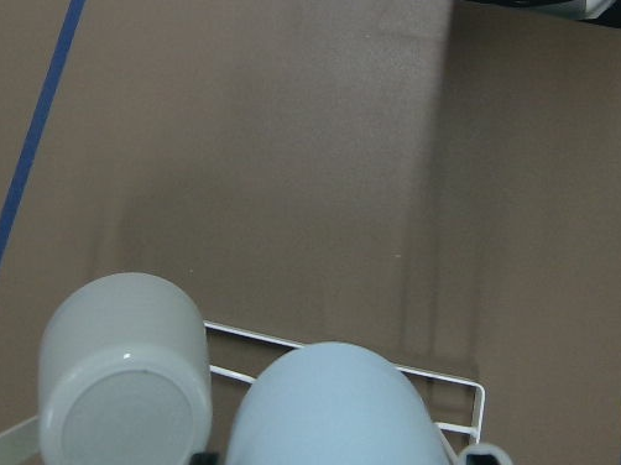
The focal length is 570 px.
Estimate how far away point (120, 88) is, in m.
0.384
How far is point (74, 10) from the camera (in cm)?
39.7
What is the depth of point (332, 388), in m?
0.147
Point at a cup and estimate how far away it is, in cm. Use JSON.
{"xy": [125, 396], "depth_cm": 19.4}
